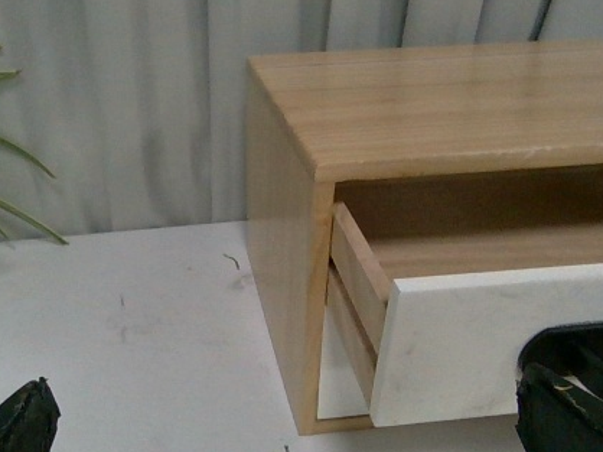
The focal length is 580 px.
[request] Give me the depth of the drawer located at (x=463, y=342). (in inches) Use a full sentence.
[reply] The camera is separated from the drawer located at (x=463, y=342) by 9.4 inches.
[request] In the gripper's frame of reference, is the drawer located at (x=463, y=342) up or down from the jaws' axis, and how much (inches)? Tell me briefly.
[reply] Move the gripper 3.3 inches down.
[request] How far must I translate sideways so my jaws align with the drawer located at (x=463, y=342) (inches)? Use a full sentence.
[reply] Laterally, the drawer located at (x=463, y=342) lies away from the gripper tips by 3.7 inches to the right.
